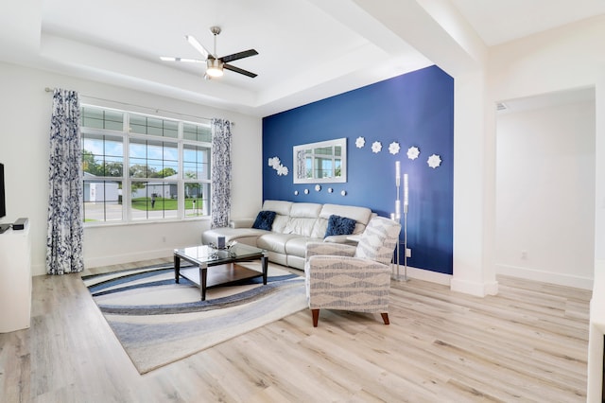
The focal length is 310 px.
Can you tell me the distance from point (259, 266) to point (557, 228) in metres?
4.35

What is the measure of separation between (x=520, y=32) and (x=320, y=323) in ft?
12.2

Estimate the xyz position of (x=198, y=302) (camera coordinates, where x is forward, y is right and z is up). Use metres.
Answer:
(3.32, -1.13, -1.10)

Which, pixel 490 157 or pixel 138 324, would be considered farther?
pixel 490 157

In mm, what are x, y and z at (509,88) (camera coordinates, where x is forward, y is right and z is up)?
(3520, 2393, 1303)

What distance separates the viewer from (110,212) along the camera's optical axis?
16.8 ft

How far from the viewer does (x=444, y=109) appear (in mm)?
4016

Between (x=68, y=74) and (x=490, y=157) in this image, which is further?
(x=68, y=74)

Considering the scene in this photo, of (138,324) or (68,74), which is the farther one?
(68,74)

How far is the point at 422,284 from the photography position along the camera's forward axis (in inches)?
160

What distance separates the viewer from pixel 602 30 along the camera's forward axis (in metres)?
2.95

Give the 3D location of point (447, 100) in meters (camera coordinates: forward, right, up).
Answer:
(3.98, 1.89, 1.31)

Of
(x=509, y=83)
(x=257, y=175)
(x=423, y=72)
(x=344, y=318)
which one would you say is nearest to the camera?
(x=344, y=318)

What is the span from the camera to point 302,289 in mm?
3781

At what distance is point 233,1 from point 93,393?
3.48 m

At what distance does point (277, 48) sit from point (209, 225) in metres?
3.56

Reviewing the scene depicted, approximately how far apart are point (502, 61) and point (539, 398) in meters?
3.45

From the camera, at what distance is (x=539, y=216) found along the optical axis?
4430mm

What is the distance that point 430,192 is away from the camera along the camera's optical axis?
418 centimetres

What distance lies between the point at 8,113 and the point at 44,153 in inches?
24.7

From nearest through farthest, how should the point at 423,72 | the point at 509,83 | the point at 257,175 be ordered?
the point at 509,83 < the point at 423,72 < the point at 257,175

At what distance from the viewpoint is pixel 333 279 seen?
9.14 ft

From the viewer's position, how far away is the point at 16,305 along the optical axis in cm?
260
